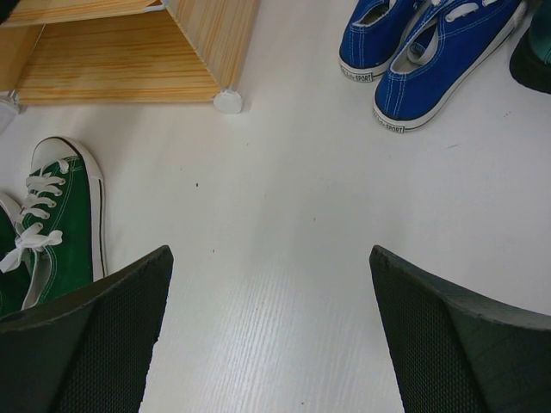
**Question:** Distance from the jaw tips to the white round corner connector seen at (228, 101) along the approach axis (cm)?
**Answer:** Approx. 29.2 cm.

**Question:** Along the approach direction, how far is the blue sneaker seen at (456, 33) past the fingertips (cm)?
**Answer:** Approx. 26.6 cm.

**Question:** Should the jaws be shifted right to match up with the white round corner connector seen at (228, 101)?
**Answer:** No.

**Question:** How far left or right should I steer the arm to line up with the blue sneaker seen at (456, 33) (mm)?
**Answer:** Right: 187 mm.

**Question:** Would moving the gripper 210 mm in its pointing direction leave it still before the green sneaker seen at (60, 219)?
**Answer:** No.

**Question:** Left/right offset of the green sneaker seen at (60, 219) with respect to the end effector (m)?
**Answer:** Left: 0.249 m.

